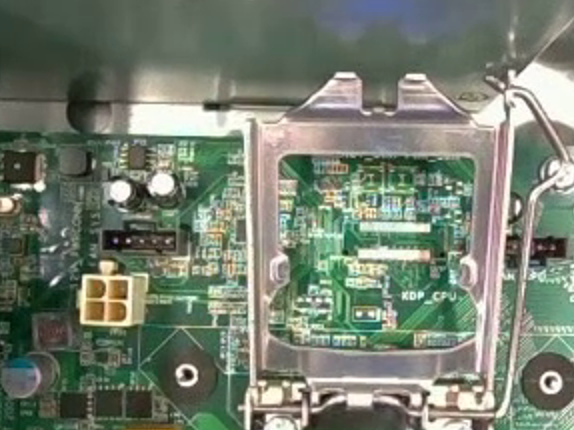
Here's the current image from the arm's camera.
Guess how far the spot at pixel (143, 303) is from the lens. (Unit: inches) about 6.5 inches
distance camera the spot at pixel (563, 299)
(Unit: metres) about 0.163 metres
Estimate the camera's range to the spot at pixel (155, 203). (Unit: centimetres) about 16.6 centimetres
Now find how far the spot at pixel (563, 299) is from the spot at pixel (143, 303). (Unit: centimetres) about 8.8 centimetres
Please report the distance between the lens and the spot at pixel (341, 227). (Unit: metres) about 0.165 metres
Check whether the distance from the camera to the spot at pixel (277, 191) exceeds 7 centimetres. yes
